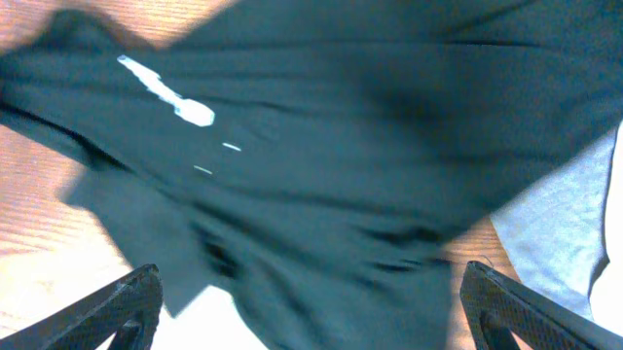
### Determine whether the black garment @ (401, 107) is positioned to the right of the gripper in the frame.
yes

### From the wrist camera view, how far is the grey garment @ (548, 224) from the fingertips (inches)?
13.1

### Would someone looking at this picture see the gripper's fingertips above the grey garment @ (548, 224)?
no

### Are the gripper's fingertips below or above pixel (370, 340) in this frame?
above

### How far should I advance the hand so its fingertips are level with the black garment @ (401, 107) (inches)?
11.0

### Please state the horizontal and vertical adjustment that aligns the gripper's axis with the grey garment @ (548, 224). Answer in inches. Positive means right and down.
(9.6, 4.3)

